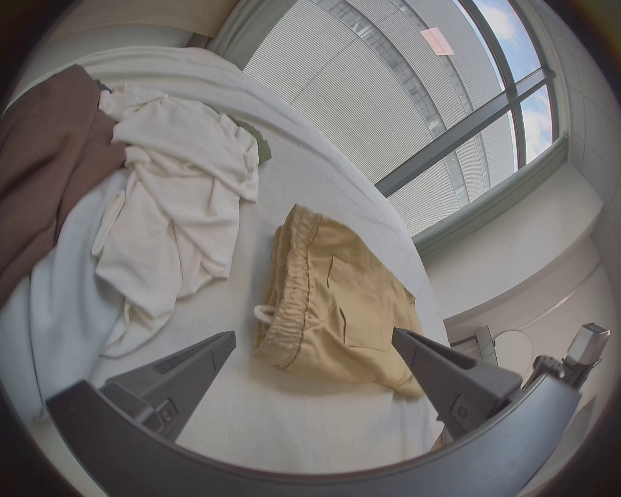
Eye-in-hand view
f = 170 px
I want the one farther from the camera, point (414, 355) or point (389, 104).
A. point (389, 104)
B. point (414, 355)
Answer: A. point (389, 104)
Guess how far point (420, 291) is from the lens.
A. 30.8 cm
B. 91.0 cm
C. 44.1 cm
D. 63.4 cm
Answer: D. 63.4 cm
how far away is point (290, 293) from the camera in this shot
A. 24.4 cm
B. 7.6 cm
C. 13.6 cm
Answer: C. 13.6 cm
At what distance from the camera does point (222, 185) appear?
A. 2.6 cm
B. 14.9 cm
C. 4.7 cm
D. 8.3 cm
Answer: B. 14.9 cm
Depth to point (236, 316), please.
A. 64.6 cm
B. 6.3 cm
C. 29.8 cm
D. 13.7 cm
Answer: D. 13.7 cm
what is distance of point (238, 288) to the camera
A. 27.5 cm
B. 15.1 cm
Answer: B. 15.1 cm
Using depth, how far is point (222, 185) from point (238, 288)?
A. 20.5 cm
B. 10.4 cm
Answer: B. 10.4 cm
